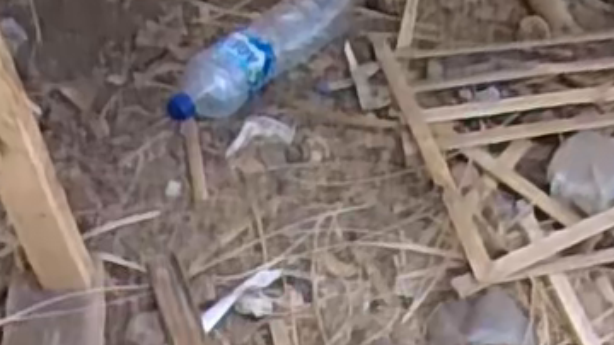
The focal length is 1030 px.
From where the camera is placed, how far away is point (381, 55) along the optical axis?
4.584 ft

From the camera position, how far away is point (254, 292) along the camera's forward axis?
3.543ft

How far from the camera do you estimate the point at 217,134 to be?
4.268 feet

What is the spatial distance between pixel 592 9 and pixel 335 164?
1.683ft

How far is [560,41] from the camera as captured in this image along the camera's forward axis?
56.87 inches

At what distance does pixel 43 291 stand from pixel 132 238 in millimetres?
129

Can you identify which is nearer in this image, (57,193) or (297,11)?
(57,193)

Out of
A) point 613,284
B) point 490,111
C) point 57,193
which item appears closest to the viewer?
point 57,193

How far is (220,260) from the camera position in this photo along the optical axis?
1.128 metres

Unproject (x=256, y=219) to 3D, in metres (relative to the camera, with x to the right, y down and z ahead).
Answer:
(-0.057, 0.054, 1.186)

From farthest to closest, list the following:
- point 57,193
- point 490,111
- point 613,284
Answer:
point 490,111 > point 613,284 > point 57,193

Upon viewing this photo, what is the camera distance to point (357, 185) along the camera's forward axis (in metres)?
1.233

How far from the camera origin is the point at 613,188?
117.4 cm

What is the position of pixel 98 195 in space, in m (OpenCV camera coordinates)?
(-0.242, 0.027, 1.210)

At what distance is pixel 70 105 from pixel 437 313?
570 mm

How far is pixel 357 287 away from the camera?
1.088 m

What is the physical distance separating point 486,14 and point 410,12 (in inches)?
5.80

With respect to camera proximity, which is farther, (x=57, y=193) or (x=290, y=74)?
(x=290, y=74)

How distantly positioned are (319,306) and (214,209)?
20.3cm

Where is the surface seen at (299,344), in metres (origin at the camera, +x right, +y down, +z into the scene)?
(-0.008, 0.171, 1.025)

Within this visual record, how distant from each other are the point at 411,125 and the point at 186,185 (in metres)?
0.280

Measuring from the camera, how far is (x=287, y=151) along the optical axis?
1286mm

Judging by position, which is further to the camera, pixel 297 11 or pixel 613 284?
pixel 297 11
